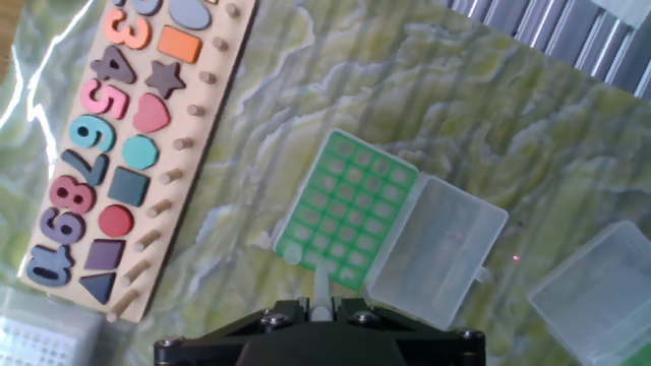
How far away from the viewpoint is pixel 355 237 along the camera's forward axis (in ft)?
1.336

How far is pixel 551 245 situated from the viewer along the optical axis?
1.814 feet

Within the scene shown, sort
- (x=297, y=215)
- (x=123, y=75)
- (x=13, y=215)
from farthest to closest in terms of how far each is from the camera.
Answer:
1. (x=13, y=215)
2. (x=123, y=75)
3. (x=297, y=215)

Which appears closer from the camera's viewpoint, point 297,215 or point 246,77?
point 297,215

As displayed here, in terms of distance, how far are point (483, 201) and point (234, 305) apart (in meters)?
0.319

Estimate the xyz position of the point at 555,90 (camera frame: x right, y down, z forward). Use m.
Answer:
(0.259, -0.100, 0.527)

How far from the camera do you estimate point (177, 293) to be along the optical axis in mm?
548

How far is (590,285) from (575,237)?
0.063 metres

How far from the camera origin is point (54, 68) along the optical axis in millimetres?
505

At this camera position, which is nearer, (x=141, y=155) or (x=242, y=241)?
(x=141, y=155)

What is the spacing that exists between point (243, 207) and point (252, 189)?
2.4 cm

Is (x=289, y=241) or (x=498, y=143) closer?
(x=289, y=241)

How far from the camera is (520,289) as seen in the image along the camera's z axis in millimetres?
560

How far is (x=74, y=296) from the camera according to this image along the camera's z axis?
0.536m

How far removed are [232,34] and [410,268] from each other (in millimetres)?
338

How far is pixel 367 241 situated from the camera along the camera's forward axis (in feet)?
1.339

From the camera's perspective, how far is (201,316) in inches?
21.79

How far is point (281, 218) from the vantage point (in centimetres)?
53.9

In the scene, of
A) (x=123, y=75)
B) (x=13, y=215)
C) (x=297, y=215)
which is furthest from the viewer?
(x=13, y=215)

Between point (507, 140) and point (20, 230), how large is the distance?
0.569 metres

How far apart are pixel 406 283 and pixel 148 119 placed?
0.351m

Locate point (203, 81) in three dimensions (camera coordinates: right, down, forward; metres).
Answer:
(-0.136, -0.106, 0.504)

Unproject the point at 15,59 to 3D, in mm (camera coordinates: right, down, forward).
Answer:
(-341, -130, 503)
